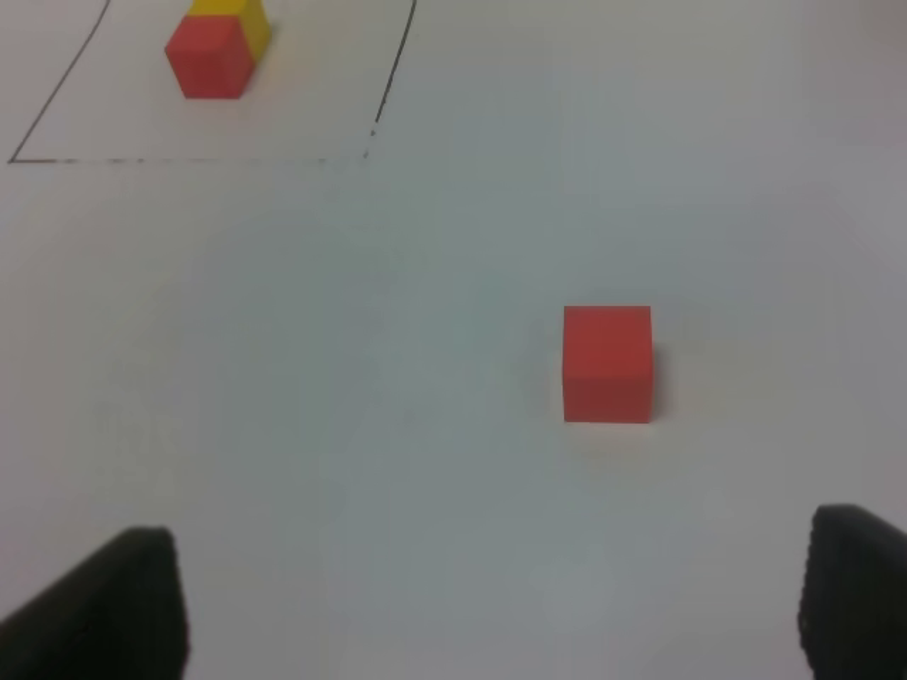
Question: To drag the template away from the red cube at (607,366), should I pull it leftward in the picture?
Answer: Yes

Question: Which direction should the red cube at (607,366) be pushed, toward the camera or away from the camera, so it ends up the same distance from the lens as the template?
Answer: Away from the camera

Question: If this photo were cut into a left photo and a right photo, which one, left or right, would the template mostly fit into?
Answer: Left

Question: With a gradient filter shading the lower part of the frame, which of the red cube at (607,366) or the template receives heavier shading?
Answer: The red cube

